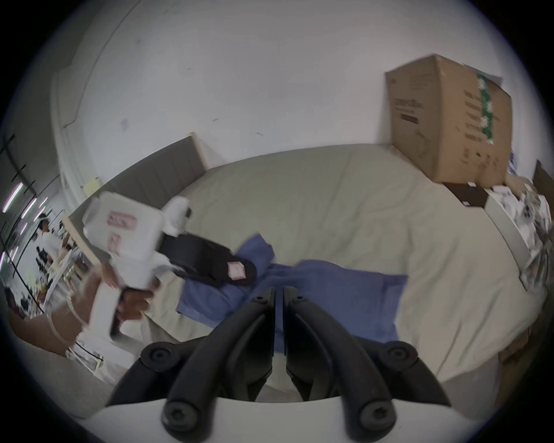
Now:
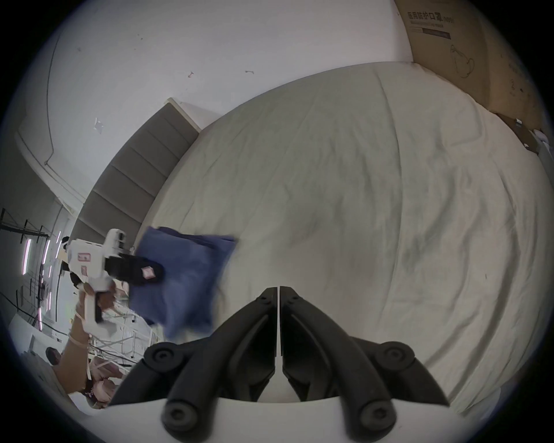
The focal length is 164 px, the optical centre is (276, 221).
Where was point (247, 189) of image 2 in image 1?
[233, 223]
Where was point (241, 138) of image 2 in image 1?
[238, 188]
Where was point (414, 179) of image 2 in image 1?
[328, 230]
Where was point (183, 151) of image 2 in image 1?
[189, 181]
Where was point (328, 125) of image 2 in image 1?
[294, 193]
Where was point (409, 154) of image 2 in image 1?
[333, 216]
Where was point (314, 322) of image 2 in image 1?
on the gripper
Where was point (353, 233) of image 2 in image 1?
[283, 253]
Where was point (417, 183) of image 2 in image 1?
[329, 232]
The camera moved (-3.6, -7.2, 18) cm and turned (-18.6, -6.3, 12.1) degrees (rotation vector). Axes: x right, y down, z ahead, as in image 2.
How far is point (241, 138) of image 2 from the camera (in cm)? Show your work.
Match in image 1: (238, 188)
Lens distortion: too large to triangulate
Depth by eye ≈ 49.7 cm
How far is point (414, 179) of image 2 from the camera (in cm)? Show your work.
Match in image 1: (328, 230)
Lens distortion: too large to triangulate
Depth by eye ≈ 17.1 cm
